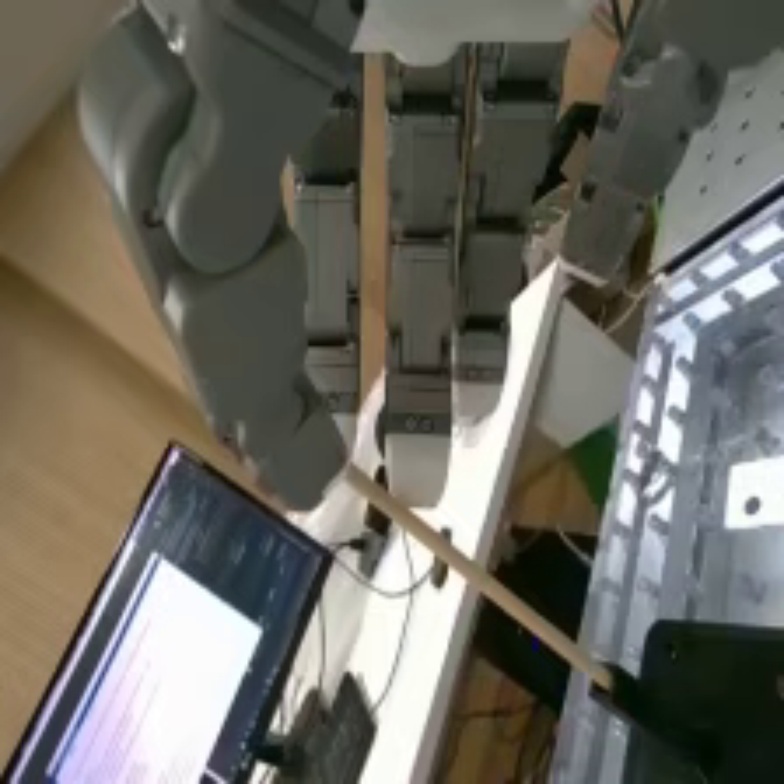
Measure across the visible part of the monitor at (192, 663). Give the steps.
Actual size ~ 32.1 cm
Opposite edges: (89, 611), (274, 705)
Size in the image = sqrt((274 - 89)**2 + (705 - 611)**2) = 208 px
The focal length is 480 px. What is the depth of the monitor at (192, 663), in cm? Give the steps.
Distance from the camera = focal length * actual size / size in the image = 480 * 32.1 / 208 = 74.1 cm
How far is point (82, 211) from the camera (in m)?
2.430
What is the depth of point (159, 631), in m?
0.781
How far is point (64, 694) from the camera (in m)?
0.749
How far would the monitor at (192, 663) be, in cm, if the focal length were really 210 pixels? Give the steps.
Distance from the camera = focal length * actual size / size in the image = 210 * 32.1 / 208 = 32.4 cm
